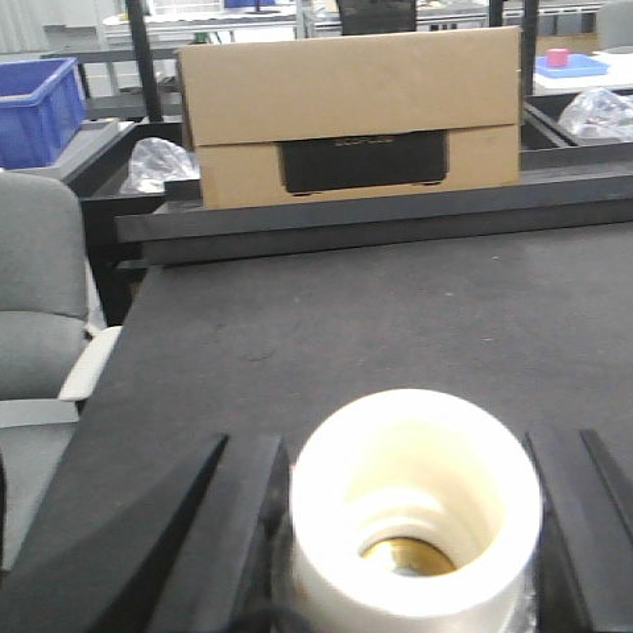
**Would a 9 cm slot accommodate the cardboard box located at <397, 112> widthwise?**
no

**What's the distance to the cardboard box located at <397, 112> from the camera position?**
roughly 91.1 cm

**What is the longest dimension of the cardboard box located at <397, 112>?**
roughly 45.9 cm

